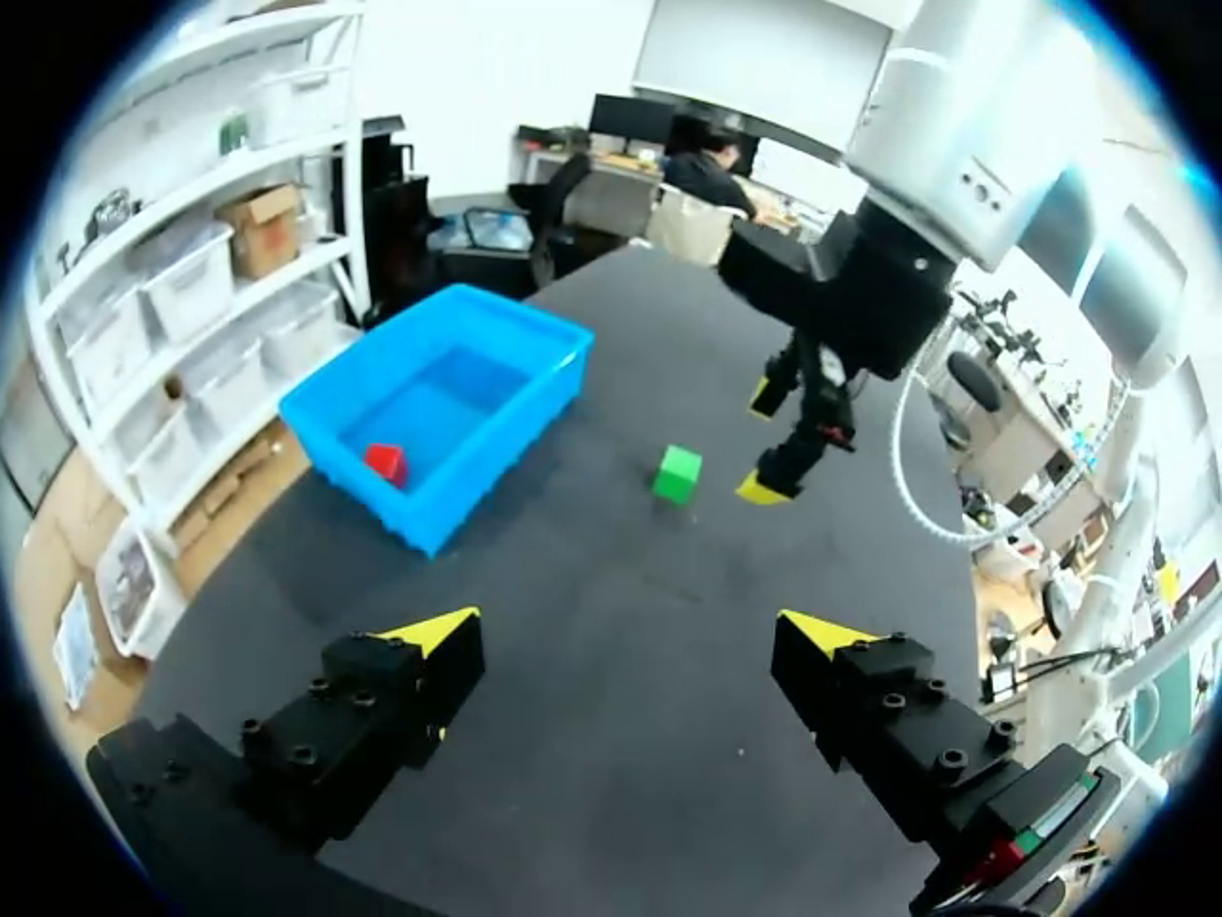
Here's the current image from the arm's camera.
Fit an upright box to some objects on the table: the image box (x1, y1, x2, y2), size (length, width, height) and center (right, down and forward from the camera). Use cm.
- green cube: [653, 445, 703, 504]; [3.3, 3.2, 2.9]; [5.5, 1.6, 32.9] cm

